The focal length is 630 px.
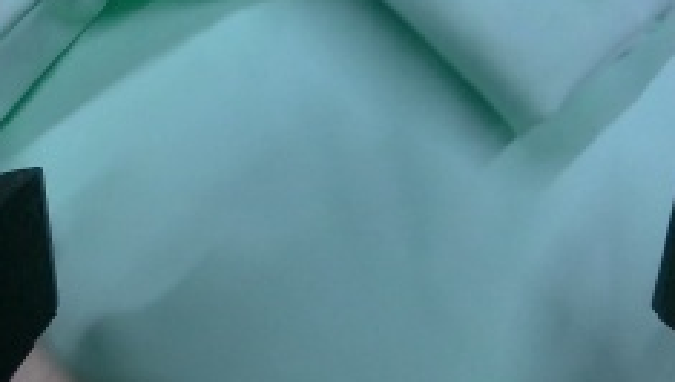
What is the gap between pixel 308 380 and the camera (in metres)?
0.108

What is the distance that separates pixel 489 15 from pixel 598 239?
0.048 meters

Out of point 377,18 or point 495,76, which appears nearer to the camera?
point 495,76

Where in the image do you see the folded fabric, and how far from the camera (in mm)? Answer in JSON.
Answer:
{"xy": [337, 133], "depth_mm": 129}

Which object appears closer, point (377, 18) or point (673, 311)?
point (673, 311)

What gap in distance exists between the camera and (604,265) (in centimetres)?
12.0

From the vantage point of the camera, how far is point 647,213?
4.92 inches

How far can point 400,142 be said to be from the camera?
12.9cm

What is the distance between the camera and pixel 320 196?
123 mm

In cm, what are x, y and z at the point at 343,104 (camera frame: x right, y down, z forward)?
(0.1, -1.8, 13.2)

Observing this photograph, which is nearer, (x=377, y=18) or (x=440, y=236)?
(x=440, y=236)

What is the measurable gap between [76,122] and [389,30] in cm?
7.1

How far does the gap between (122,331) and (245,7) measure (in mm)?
77

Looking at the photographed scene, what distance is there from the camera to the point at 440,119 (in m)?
0.132

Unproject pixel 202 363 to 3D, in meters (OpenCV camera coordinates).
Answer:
(-0.023, 0.030, 0.108)

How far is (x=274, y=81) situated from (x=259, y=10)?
0.067ft

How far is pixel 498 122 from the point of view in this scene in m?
0.132

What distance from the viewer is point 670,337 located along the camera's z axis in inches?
4.53
